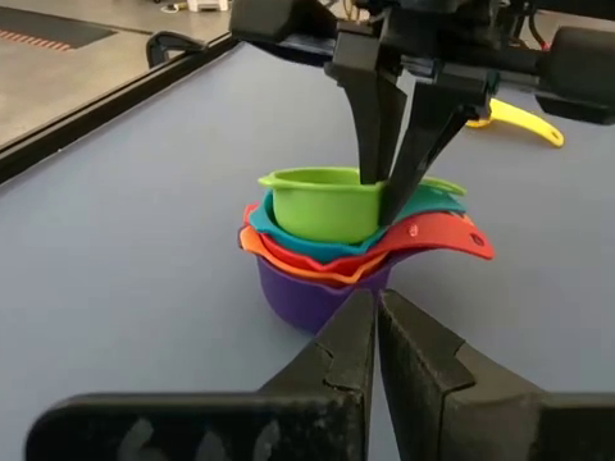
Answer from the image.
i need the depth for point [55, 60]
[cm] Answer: 308.1
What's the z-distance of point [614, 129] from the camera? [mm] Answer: 440
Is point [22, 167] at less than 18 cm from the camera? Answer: no
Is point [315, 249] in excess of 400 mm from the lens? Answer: no
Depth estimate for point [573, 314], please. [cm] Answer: 25.2
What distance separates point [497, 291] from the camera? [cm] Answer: 26.7
